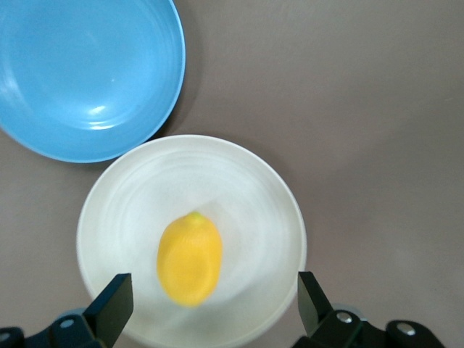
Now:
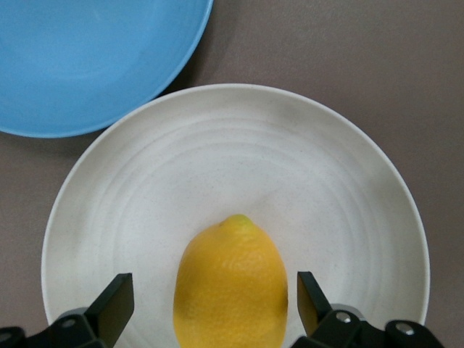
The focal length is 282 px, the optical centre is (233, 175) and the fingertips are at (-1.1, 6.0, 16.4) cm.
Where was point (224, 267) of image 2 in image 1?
[183, 241]
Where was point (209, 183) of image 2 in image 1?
[180, 190]
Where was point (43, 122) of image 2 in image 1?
[74, 152]
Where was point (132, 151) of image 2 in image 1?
[132, 169]
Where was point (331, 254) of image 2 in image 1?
[255, 235]
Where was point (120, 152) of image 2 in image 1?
[124, 171]
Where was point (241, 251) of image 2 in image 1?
[193, 233]
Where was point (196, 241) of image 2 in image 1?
[170, 226]
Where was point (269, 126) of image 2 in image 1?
[217, 156]
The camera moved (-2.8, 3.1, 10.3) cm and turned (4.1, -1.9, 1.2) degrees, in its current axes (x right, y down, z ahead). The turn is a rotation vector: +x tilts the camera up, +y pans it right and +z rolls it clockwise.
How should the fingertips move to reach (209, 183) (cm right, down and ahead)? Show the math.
In image 1: (180, 190)
Lens distortion: small
Without the rotation = (180, 190) rotated by (-4.1, 1.9, -1.2) degrees = (190, 211)
Disparity in y = 211 − 183 = 28 px
Pixels from centre = 211 − 175 = 36 px
Depth = (focal length × move down − pixels from centre × move ahead) / disparity = (282 × 3.1 − 36 × 10.3) / 28 = (874.2 − 370.8) / 28 = 503.4 / 28 = 18.0 cm
Right of the camera = (x − centre x) × depth / focal length = (209 − 233) × 18.0 / 282 = -1.5 cm
Down from the camera = (y − centre y) × depth / focal length = (183 − 175) × 18.0 / 282 = 0.5 cm
From the fingertips = (right, down, depth) − fingertips = (-1.5, 0.5, 18.0) − (-1.1, 6.0, 16.4) = (-0.4, -5.5, 1.6) cm
Would closing now pinch that exact spot? no
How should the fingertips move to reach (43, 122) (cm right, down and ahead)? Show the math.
In image 1: (74, 152)
Lens distortion: small
Without the rotation = (74, 152) rotated by (-4.1, 1.9, -1.2) degrees = (86, 176)
Disparity in y = 176 − 122 = 54 px
Pixels from centre = 176 − 175 = 1 px
Depth = (focal length × move down − pixels from centre × move ahead) / disparity = (282 × 3.1 − 1 × 10.3) / 54 = (874.2 − 10.3) / 54 = 863.9 / 54 = 16.0 cm
Right of the camera ≈ -11.0 cm
Down from the camera ≈ -3.0 cm
From the fingertips = (right, down, depth) − fingertips = (-11.0, -3.0, 16.0) − (-1.1, 6.0, 16.4) = (-9.9, -9.0, -0.4) cm
Would closing now pinch that exact spot? no
